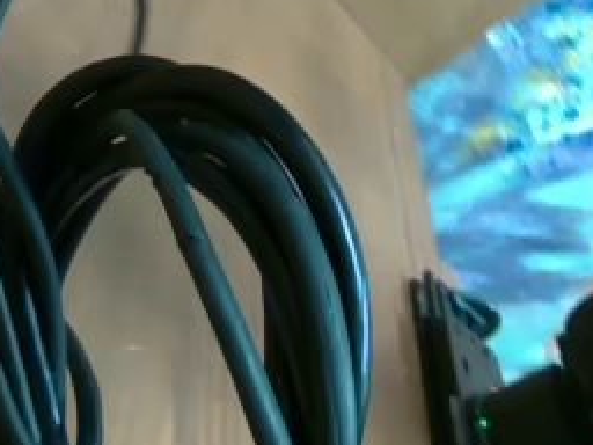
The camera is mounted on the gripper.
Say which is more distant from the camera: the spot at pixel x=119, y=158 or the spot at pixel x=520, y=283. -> The spot at pixel x=520, y=283.
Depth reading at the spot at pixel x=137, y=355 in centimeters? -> Its depth is about 31.0 centimetres.
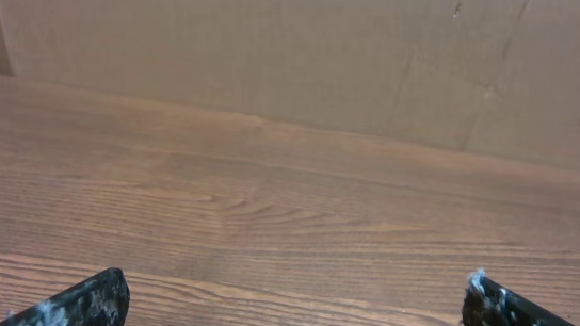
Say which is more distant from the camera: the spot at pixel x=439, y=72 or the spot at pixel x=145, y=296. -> The spot at pixel x=439, y=72.
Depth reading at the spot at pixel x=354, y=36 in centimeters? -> Its depth is about 54.6 centimetres.
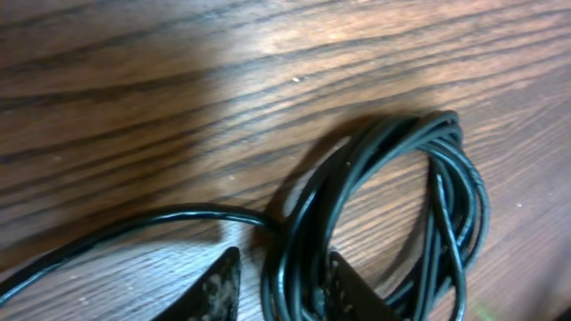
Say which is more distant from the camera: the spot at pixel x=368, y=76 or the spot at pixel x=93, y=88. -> The spot at pixel x=368, y=76.
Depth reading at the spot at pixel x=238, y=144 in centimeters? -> Its depth is about 9.3 centimetres.
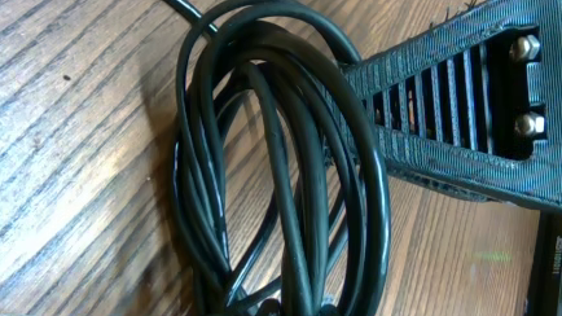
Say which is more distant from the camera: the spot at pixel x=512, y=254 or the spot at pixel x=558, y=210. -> The spot at pixel x=512, y=254.
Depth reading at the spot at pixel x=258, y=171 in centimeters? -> Its depth is about 19.2 centimetres.
